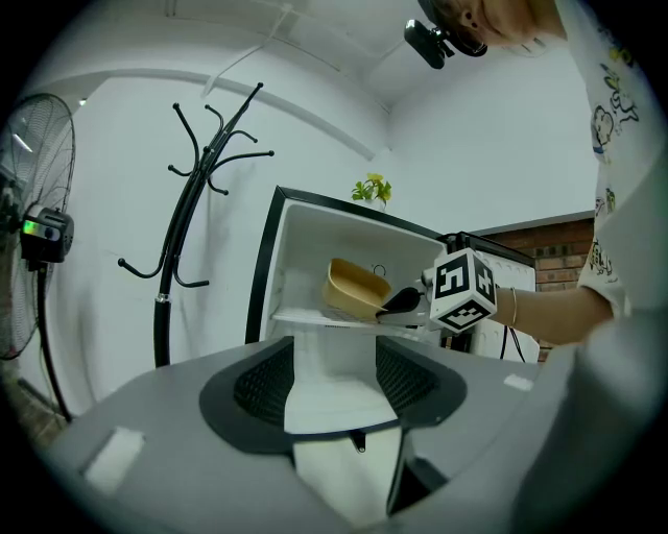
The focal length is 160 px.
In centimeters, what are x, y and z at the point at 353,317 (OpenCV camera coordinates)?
(3.8, 11.4, 32.2)

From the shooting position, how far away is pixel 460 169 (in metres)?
0.672

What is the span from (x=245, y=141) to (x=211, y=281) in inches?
27.92

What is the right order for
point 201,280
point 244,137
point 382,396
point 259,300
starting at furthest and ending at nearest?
1. point 244,137
2. point 201,280
3. point 382,396
4. point 259,300

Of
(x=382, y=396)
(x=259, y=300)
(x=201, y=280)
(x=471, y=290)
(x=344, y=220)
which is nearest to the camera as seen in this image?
(x=471, y=290)

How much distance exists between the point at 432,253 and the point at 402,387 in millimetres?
370

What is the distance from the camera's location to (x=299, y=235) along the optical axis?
0.366m

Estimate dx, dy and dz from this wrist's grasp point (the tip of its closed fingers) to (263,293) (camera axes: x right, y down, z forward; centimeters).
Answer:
(-11.5, -0.9, 11.1)

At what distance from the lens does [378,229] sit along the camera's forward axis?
311 mm

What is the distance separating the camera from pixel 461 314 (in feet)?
0.509

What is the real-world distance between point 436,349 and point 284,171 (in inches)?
35.34

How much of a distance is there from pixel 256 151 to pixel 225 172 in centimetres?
19.5

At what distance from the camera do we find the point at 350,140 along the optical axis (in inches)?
37.70

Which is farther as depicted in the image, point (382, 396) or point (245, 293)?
point (245, 293)

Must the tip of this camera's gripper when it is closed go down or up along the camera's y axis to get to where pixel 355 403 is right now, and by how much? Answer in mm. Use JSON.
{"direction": "down", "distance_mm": 282}

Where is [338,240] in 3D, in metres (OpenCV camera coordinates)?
(0.009, -0.060, 0.393)

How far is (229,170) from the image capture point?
58.9 cm

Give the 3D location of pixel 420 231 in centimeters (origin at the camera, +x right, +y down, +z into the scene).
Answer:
(18.8, -7.3, 32.0)

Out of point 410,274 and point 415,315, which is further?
point 410,274

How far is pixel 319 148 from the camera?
0.849 m

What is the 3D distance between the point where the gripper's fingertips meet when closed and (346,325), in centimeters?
18.9

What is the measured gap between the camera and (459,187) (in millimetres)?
681

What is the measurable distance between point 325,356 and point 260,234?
1.798ft

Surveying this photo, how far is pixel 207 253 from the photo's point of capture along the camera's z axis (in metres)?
0.535

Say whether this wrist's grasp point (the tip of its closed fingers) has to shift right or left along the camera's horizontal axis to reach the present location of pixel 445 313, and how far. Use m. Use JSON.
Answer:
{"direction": "right", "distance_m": 0.123}

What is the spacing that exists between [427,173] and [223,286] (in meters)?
1.293

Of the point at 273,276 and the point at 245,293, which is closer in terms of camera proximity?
the point at 273,276
